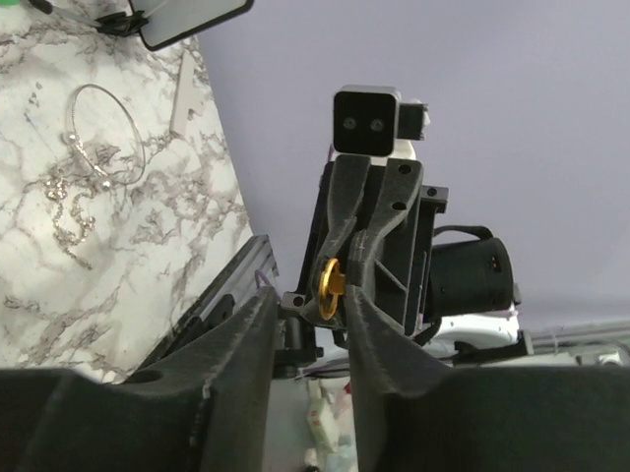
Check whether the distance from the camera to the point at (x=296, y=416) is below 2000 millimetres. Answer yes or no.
Yes
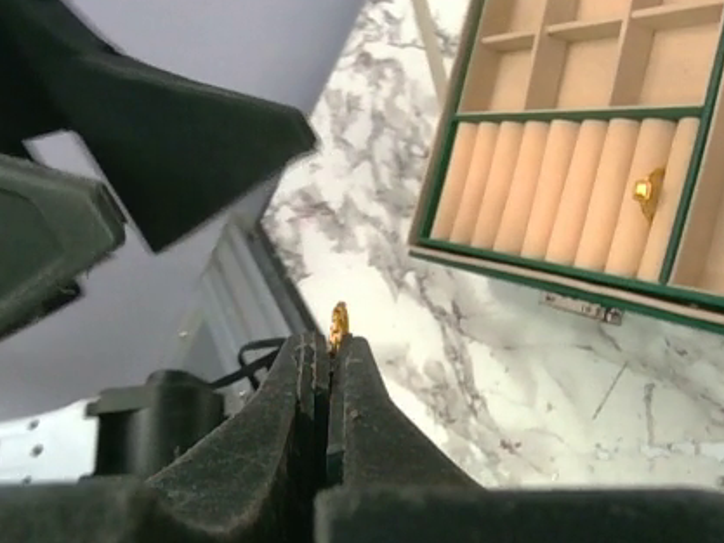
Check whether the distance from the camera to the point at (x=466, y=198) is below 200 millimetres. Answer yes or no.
No
